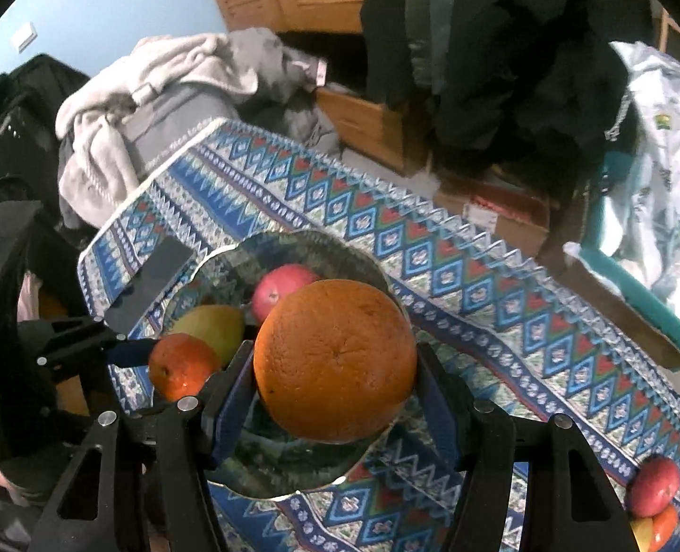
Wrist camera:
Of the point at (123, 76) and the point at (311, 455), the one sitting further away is the point at (123, 76).
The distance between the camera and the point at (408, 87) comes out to four hundred thirty-five millimetres.
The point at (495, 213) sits five hundred thirty-two millimetres from the camera.
